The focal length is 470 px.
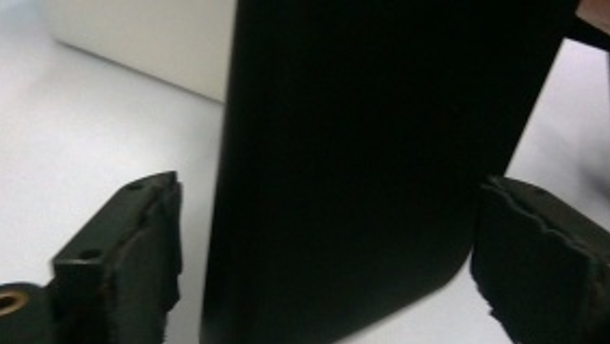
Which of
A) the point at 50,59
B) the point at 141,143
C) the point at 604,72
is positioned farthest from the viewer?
the point at 604,72

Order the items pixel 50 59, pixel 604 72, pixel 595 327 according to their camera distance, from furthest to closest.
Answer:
pixel 604 72 → pixel 50 59 → pixel 595 327

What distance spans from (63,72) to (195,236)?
6.26 inches

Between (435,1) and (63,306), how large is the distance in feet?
0.24

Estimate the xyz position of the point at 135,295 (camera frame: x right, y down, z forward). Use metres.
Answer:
(-0.026, 0.019, 0.071)

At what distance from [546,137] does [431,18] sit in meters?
0.29

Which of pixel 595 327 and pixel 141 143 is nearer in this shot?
pixel 595 327

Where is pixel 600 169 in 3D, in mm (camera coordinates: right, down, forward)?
(194, -1, 316)

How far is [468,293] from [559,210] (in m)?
0.17

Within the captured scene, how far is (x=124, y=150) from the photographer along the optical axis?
0.870 ft

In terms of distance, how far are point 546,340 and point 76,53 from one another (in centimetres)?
33.0

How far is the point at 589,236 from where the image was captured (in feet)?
0.24

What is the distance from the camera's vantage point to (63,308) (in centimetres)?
6.3

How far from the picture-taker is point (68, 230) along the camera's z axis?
0.22 m

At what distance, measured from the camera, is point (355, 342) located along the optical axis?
0.21m

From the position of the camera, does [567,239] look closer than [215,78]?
Yes

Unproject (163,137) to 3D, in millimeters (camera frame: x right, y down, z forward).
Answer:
(-84, -20, 276)

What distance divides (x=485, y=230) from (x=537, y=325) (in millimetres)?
22

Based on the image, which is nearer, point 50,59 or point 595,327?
point 595,327

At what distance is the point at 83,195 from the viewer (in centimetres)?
23.9

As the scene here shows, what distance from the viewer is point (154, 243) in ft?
0.26

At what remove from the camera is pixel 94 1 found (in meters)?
0.28

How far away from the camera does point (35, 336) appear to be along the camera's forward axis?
0.05 m
